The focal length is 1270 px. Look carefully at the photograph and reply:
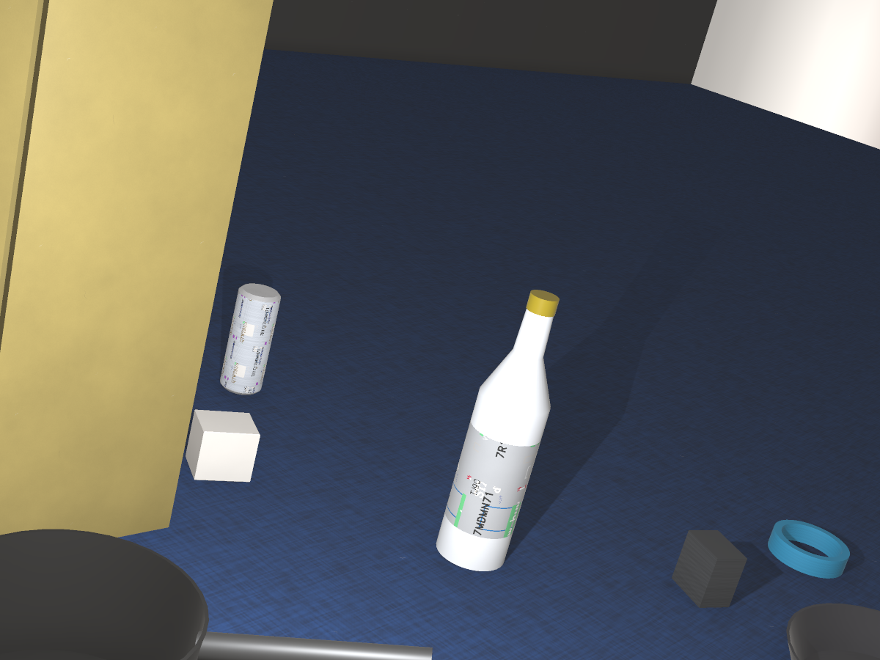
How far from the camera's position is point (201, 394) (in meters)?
1.572

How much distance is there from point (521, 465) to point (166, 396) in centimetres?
36.5

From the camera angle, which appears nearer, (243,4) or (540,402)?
(243,4)

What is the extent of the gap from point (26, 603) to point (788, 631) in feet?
2.435

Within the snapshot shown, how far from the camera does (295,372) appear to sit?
67.32 inches

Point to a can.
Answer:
[250,339]

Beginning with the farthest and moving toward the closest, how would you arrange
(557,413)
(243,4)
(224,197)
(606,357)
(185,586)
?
1. (606,357)
2. (557,413)
3. (224,197)
4. (243,4)
5. (185,586)

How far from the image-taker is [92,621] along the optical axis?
3.411 ft

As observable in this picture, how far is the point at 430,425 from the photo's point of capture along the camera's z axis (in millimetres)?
1656

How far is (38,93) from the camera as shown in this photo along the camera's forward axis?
0.986 m

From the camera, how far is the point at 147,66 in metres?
1.040

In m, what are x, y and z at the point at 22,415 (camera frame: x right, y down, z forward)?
(-0.361, 0.074, 1.099)

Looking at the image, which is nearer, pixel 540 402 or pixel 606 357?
pixel 540 402

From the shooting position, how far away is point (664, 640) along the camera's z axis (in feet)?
4.273

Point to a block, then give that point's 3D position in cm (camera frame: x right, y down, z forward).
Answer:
(709,568), at (29.1, 25.8, 137.3)

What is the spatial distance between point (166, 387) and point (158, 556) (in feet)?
0.742

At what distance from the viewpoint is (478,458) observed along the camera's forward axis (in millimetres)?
1303

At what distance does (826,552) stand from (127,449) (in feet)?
2.909

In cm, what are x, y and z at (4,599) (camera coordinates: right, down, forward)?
(-34.4, 21.3, 100.4)
